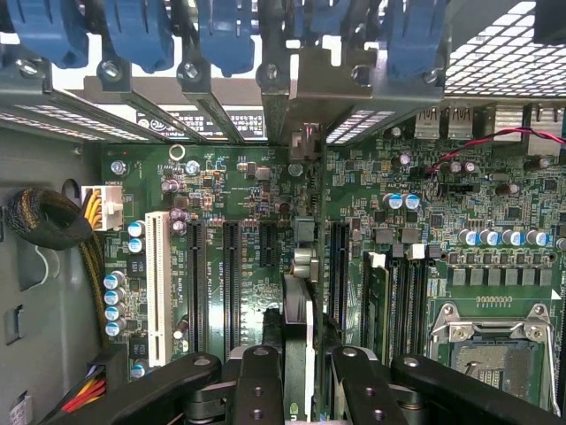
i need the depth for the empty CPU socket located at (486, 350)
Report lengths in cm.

20.9 cm

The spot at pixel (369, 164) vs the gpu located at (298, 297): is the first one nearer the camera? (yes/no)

No

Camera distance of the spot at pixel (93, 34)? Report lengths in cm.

8.4 cm

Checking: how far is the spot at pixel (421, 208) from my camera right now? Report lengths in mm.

203 mm

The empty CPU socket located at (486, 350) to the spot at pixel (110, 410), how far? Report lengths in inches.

8.4 in

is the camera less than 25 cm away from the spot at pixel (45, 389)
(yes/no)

Yes

